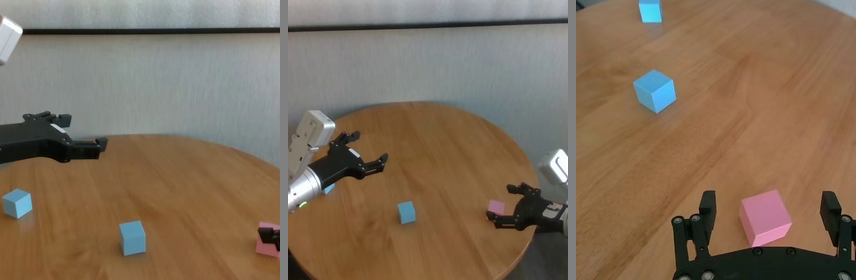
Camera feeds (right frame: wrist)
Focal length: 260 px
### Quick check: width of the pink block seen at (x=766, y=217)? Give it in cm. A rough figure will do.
4 centimeters.

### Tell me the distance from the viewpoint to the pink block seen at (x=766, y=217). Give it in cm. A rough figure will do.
19 centimeters.

